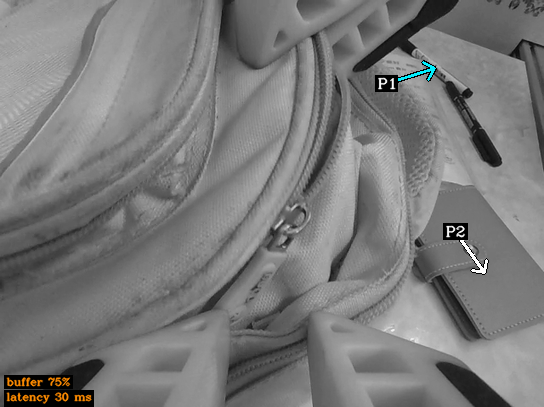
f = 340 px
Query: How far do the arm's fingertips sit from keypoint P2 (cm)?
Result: Estimated at 18.8 cm.
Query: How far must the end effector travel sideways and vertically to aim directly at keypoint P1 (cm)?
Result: Shift it 20.8 cm right and 4.5 cm up.
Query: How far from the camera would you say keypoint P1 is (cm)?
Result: Roughly 41.9 cm from the viewpoint.
